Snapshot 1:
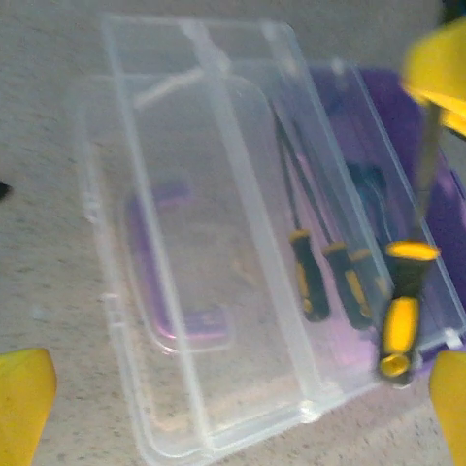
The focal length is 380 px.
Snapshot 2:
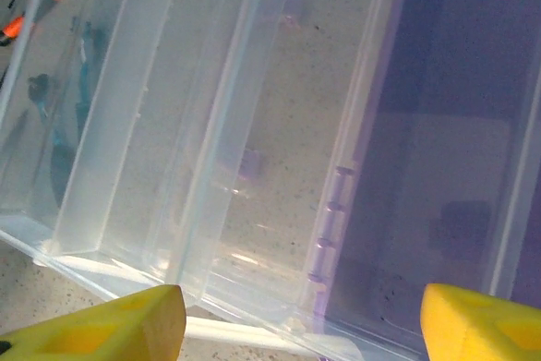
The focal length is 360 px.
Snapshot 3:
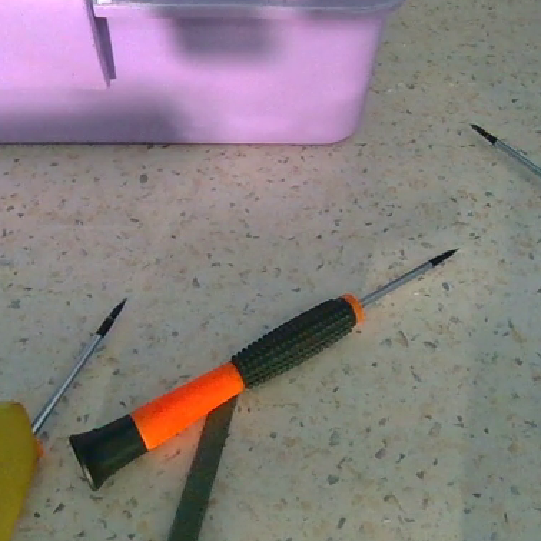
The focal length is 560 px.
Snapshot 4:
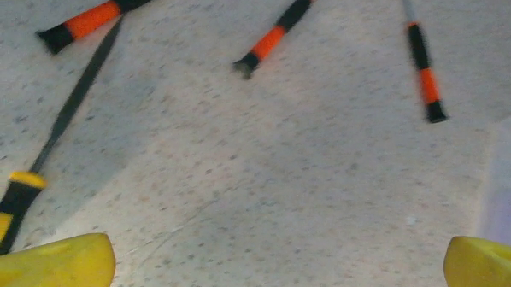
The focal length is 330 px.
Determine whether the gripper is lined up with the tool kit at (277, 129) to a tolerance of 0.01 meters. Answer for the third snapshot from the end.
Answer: nope
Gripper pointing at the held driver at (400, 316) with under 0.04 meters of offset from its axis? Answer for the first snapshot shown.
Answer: nope
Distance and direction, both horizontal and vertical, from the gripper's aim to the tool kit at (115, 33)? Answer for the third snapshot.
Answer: Lining up the fingers on the tool kit at (115, 33) means moving them 0.068 meters left and 0.047 meters up.
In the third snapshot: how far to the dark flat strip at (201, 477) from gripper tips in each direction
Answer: In the tool frame, the dark flat strip at (201, 477) is offset from the fingertips by 0.029 meters left, 0.057 meters down and 0.038 meters forward.
